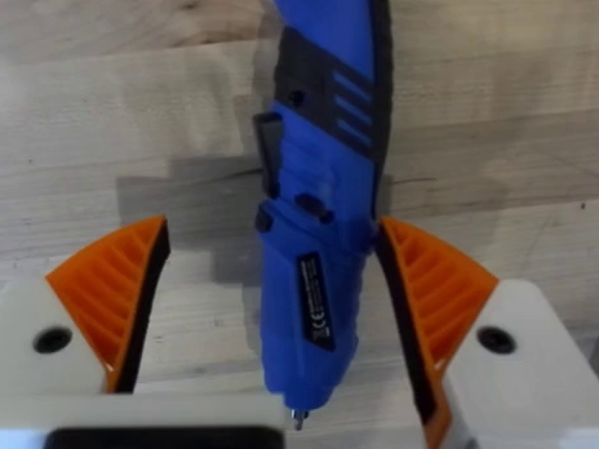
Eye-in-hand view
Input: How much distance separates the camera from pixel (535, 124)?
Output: 23.4 cm
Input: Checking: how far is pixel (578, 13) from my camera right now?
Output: 21.5 cm
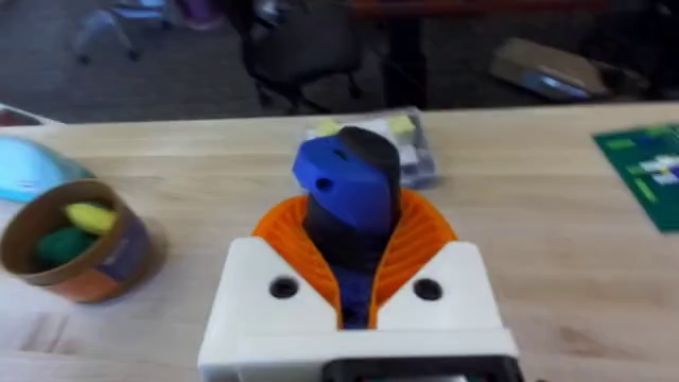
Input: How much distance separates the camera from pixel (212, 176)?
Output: 62.1 cm
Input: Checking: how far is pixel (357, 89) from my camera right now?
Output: 219.6 cm
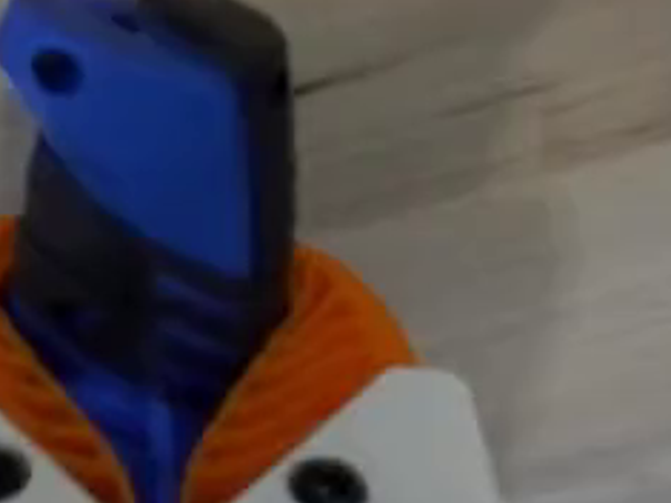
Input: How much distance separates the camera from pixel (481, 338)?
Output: 27.6 cm
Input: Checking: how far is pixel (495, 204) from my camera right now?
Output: 26.1 cm
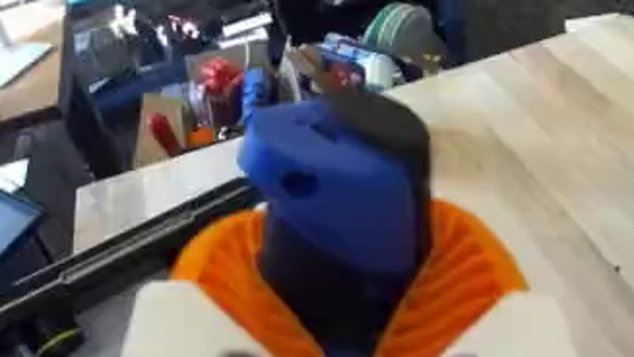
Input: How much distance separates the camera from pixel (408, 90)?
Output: 104.6 cm
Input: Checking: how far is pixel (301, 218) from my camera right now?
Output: 16.0 cm
